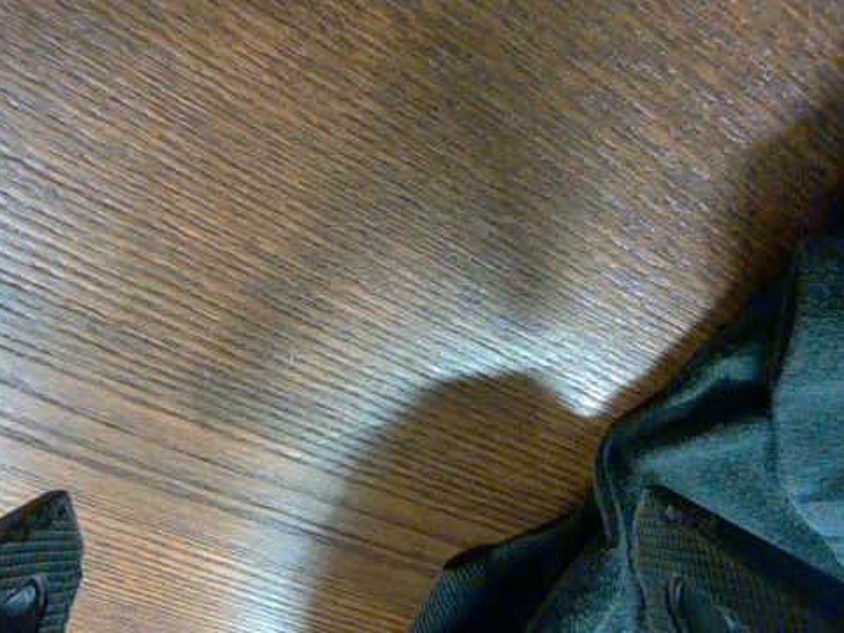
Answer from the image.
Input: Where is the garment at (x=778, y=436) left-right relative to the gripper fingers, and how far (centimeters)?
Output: Right 8.7 centimeters.
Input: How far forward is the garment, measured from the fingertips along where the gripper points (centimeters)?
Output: 2.3 centimeters.
